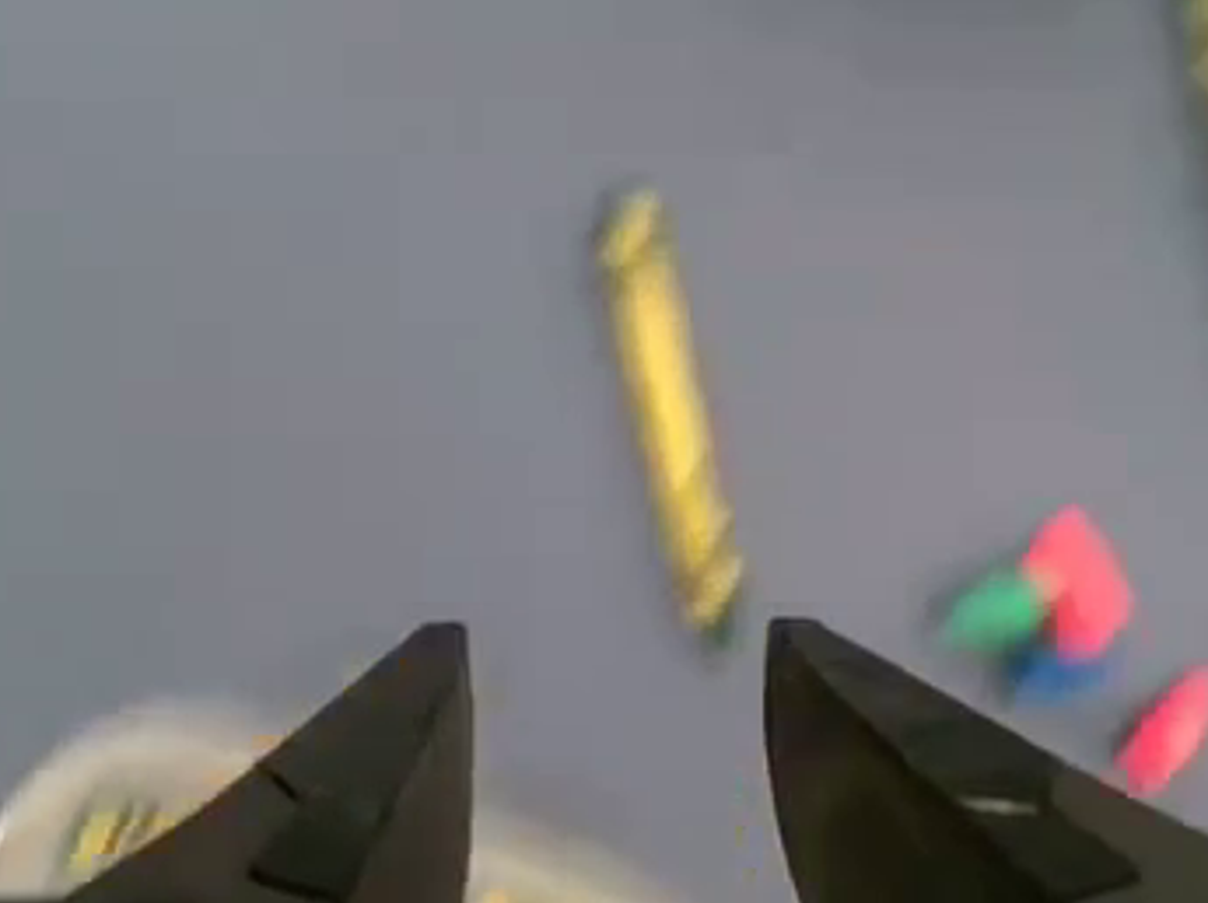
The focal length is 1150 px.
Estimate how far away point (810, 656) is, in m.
0.095
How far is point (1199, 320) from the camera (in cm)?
24.3
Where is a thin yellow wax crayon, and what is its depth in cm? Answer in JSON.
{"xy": [667, 460], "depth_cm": 22.0}
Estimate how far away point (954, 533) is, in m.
0.237
